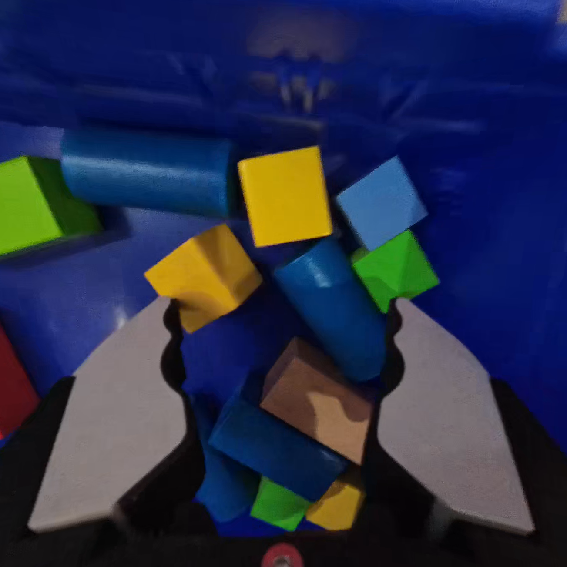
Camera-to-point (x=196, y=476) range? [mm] 70 mm
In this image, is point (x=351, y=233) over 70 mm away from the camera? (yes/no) yes
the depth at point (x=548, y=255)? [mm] 90 mm
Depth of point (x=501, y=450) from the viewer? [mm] 66 mm
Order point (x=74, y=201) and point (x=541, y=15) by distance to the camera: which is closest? point (x=541, y=15)
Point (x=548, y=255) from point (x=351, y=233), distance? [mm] 81 mm
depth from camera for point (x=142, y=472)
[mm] 62 mm
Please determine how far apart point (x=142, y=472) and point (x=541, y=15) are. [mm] 99 mm
